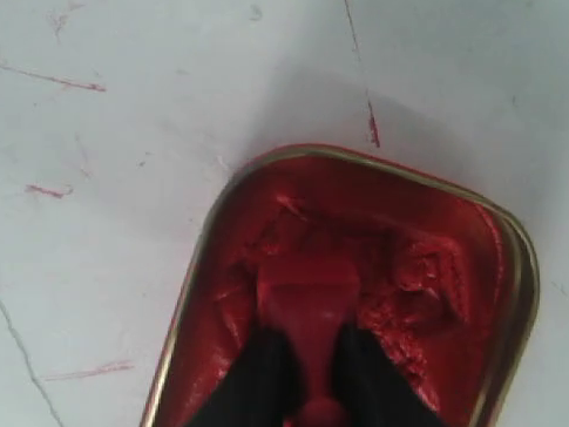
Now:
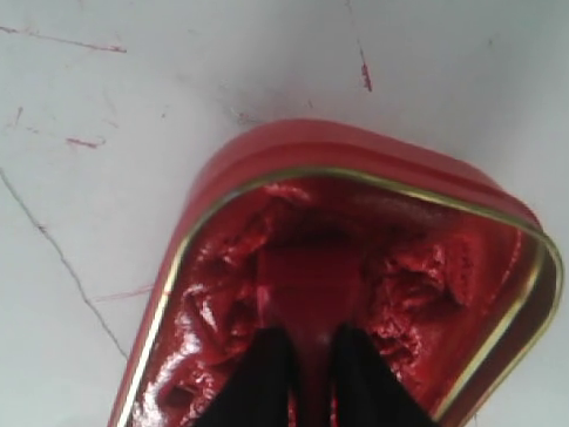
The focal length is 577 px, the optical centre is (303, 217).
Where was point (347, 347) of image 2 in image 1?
on the gripper
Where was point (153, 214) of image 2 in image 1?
[122, 277]
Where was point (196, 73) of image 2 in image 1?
[182, 117]
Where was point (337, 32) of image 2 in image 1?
[343, 79]
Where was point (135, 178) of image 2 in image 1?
[104, 235]
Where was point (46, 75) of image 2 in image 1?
[10, 113]
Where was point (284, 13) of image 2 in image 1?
[285, 56]
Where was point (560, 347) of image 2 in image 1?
out of view
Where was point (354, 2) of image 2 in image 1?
[364, 48]
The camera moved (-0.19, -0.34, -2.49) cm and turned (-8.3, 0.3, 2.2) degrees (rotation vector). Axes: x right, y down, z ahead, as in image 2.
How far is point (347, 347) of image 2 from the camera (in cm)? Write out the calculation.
Match in image 1: it moves with the camera, so can't triangulate
Depth by eye ≈ 10.5 cm
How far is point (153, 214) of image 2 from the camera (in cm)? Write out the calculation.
Match in image 1: (122, 277)
Lens distortion: small
With the camera's turn undone = (122, 277) rotated by (8.3, -0.3, -2.2) degrees = (120, 200)
Disparity in x = 120 - 153 = -33 px
Pixels from centre = 120 - 303 = -183 px
Depth = (focal length · move right - pixels from centre · move ahead) / disparity = (577 · (-0.19) - (-183) · (-2.49)) / (-33) = (-109.63 - 455.67) / (-33) = -565.3 / (-33) = 17.1 cm
